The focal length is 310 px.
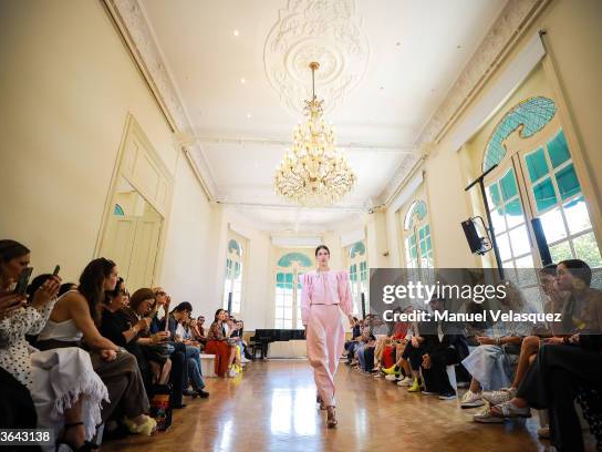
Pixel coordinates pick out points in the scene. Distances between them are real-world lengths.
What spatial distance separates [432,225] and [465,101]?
2352 mm

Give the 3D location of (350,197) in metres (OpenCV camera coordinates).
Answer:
(1.51, -0.86, 9.47)

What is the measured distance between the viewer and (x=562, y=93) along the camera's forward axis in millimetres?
3185

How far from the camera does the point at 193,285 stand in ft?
23.9

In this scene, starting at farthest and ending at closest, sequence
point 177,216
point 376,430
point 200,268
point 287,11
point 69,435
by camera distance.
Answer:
point 200,268
point 177,216
point 287,11
point 376,430
point 69,435

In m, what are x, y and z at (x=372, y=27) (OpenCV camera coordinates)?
(0.98, -2.72, 4.23)

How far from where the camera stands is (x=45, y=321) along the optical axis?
5.59 feet

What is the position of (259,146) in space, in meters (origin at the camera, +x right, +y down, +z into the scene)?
(-0.93, -1.79, 7.07)

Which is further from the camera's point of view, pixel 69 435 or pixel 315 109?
pixel 315 109

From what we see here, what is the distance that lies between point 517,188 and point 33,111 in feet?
17.5

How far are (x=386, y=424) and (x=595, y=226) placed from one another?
2640mm

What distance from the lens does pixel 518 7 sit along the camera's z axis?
3732 mm

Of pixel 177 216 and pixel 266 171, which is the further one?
pixel 266 171

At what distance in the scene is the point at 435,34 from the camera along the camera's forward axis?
432 centimetres

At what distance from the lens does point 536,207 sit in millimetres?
3845

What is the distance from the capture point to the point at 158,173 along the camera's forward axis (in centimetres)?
529

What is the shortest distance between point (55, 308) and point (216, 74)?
4368 millimetres

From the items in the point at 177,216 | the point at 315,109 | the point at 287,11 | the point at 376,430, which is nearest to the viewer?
the point at 376,430

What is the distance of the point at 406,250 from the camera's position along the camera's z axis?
799 cm

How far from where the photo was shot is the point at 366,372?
20.1ft

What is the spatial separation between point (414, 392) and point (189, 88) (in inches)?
225

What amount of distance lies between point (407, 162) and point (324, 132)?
3.51m

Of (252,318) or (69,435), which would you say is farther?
(252,318)
